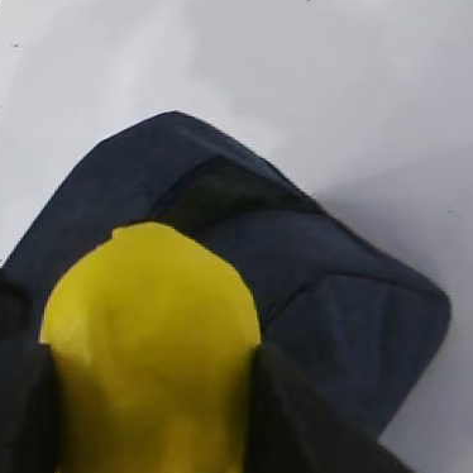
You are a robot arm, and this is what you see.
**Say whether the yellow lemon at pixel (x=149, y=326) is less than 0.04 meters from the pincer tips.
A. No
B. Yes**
B

